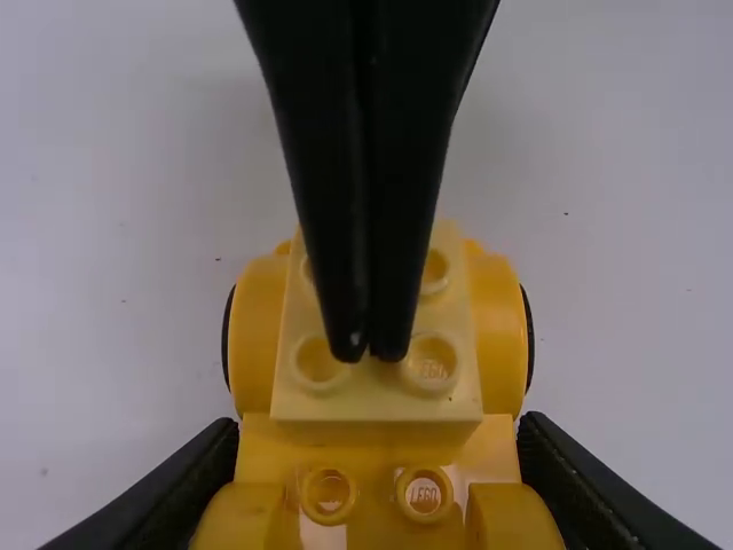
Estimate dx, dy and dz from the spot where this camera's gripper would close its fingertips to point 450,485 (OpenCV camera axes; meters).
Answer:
(0.012, 0.000, -0.021)

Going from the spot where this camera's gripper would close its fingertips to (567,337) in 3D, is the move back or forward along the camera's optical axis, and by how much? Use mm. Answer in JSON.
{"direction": "forward", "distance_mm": 19}

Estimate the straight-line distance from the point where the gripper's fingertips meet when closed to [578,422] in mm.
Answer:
48

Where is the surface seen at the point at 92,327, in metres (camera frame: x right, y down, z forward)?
(-0.074, 0.013, 0.116)

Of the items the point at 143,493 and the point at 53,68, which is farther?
the point at 53,68

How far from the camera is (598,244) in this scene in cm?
12.7

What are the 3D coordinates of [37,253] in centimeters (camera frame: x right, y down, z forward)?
(-9.7, -0.7, 12.7)

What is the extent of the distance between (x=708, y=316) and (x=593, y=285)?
3.0 cm

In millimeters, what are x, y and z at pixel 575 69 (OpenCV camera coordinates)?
(73, -77, 163)

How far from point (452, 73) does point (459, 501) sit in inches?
2.58

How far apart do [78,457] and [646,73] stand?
0.21 metres

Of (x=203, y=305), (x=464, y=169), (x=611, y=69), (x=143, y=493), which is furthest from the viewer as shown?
(x=611, y=69)

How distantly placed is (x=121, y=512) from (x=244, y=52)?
0.16 m

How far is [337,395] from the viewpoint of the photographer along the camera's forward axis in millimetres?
72

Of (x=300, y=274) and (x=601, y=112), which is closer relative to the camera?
(x=300, y=274)

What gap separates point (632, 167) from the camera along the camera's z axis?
141 millimetres

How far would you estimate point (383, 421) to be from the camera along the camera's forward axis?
0.07 meters

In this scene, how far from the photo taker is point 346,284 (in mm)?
60

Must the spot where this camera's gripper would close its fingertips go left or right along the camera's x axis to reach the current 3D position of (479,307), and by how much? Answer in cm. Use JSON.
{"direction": "right", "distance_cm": 1.9}

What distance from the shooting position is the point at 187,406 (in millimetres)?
106

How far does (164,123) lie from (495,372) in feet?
0.45

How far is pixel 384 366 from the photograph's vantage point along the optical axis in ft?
0.24

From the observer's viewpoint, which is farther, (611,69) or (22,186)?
(611,69)

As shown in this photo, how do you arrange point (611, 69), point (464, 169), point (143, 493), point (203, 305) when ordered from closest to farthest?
1. point (143, 493)
2. point (203, 305)
3. point (464, 169)
4. point (611, 69)

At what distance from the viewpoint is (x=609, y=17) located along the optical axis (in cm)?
17.8

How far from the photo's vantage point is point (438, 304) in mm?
76

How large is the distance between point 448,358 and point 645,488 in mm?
64
